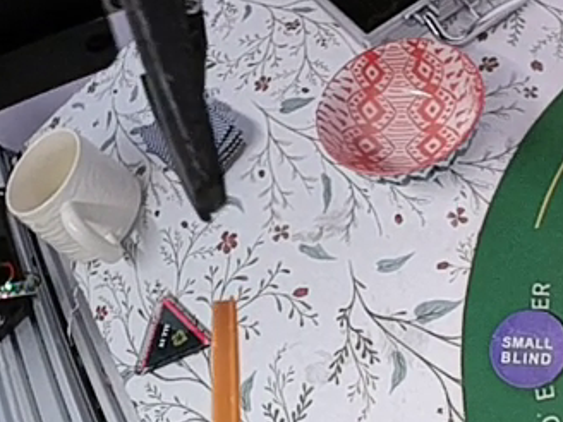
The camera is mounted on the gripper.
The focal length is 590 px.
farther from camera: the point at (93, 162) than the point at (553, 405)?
yes
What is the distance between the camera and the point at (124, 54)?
The z-distance from the camera to the point at (124, 54) is 67.5cm.
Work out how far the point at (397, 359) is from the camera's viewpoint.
The camera sees the point at (397, 359) at a depth of 35.2cm.
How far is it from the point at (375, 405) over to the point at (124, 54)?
Taking depth into account, the point at (375, 405) and the point at (124, 54) are 51.7cm apart.
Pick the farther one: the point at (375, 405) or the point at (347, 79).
For the point at (375, 405) versus the point at (347, 79), the deeper object is the point at (347, 79).
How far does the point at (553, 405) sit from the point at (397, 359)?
Going straight from the point at (397, 359) to the point at (553, 405) covers 10.2cm.
